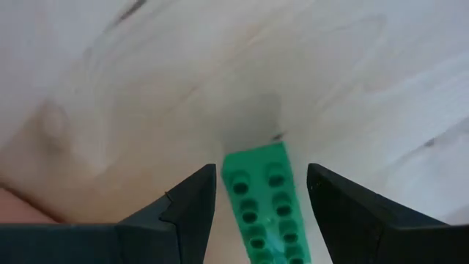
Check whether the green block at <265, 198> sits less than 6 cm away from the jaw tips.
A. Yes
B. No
A
